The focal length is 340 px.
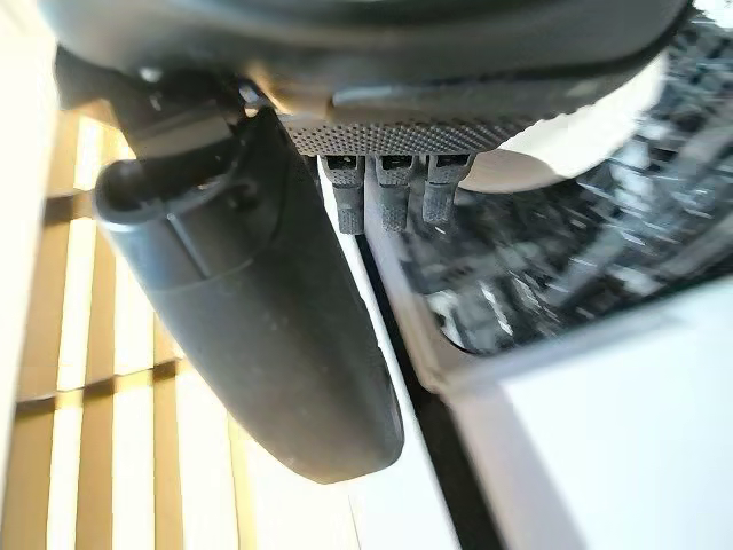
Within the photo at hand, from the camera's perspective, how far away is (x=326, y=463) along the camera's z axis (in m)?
0.08

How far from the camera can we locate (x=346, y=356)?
0.228ft

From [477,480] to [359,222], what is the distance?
0.547 ft

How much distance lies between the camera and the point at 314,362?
0.214 ft

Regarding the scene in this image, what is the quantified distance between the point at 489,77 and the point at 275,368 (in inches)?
2.41

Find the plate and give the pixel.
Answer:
[596,127]

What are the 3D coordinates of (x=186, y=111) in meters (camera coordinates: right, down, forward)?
(-0.027, -0.026, 0.051)

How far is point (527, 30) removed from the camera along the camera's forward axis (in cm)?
4.7

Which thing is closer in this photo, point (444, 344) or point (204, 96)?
point (204, 96)

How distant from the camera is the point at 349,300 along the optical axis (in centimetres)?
6.9

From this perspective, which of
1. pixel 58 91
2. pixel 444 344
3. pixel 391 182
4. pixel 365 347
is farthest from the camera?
pixel 444 344

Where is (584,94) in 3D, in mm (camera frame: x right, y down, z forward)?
(37, -32, 58)

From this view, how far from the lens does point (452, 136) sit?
0.279 feet

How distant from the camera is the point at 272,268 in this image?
0.185 feet

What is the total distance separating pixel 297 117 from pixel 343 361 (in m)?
0.05

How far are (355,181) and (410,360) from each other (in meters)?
0.15

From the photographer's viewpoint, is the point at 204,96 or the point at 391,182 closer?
the point at 204,96

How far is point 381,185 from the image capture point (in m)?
0.16
